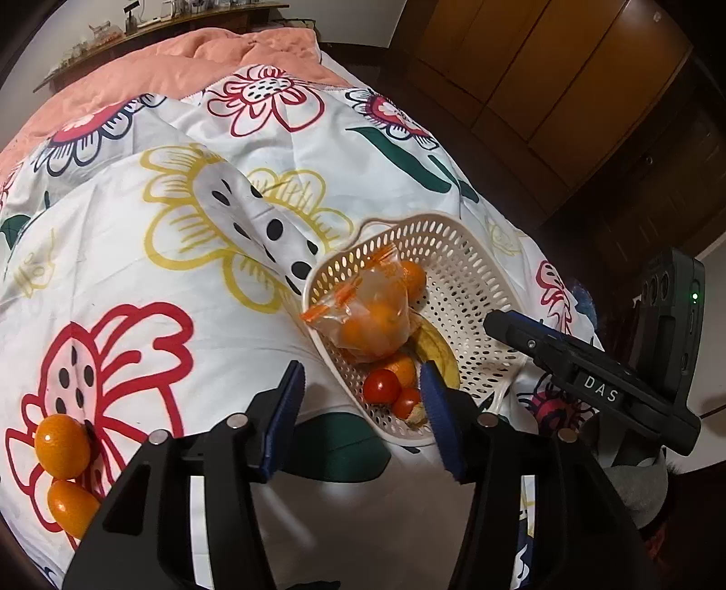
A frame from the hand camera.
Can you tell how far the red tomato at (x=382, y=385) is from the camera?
206 mm
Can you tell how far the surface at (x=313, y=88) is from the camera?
337 mm
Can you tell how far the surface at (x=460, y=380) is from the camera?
240 mm
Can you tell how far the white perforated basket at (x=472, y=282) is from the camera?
257 mm
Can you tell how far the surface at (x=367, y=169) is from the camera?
312 mm
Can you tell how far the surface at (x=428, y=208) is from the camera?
310 mm
